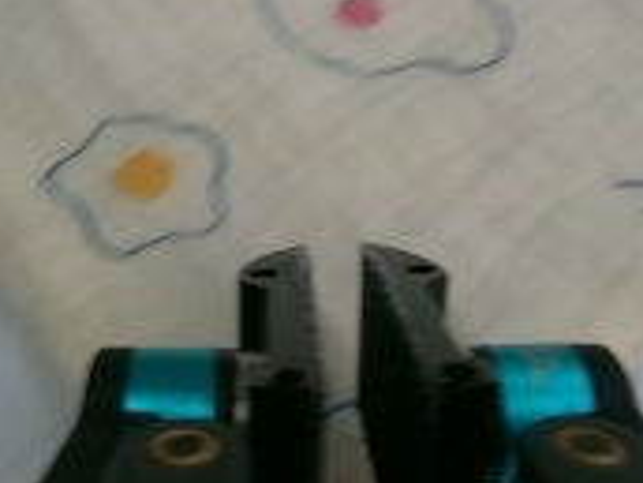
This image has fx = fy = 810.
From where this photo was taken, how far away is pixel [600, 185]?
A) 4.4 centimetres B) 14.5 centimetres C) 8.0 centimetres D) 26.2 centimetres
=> B) 14.5 centimetres
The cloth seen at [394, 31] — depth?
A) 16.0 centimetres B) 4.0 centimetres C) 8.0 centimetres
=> A) 16.0 centimetres
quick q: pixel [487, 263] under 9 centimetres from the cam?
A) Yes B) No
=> B) No
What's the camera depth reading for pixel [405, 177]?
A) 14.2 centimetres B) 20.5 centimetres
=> A) 14.2 centimetres
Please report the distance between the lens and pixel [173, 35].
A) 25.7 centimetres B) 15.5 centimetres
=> B) 15.5 centimetres
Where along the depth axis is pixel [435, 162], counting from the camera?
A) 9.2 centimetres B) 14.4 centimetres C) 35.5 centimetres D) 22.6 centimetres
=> B) 14.4 centimetres
